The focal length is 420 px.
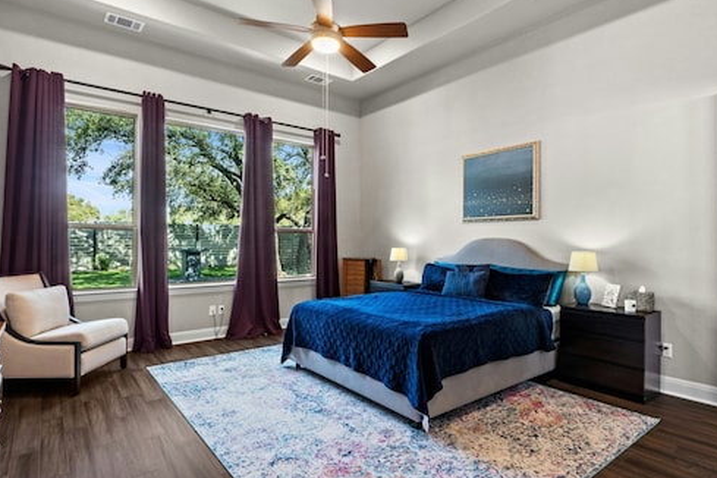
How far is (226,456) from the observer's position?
7.97 feet

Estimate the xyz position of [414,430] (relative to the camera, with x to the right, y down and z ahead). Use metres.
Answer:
(0.37, 1.25, 2.67)

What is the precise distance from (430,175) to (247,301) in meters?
2.88

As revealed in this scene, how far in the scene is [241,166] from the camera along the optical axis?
5.66 metres

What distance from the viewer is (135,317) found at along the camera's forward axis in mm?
4810

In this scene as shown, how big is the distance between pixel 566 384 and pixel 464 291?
4.05ft

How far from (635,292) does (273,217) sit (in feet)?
13.8

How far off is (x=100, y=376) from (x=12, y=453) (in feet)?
4.88

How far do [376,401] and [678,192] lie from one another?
2.90 m

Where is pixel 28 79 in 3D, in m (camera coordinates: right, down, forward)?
(-3.10, -1.49, 4.25)

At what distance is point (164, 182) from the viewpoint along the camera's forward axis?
4953 millimetres

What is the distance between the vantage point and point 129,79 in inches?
192

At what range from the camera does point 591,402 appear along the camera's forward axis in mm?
3064

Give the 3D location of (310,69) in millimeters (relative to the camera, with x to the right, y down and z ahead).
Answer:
(-606, -2181, 5599)

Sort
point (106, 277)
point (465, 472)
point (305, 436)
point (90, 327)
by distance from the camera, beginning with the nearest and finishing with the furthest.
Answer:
point (465, 472), point (305, 436), point (90, 327), point (106, 277)

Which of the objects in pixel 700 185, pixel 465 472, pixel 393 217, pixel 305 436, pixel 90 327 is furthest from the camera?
pixel 393 217

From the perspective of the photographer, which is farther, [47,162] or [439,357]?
[47,162]

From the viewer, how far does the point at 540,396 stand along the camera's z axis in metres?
3.20

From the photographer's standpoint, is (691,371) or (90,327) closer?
(691,371)

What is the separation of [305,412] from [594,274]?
2.84m

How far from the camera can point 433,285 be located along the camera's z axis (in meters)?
4.68

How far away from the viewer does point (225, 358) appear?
442 centimetres
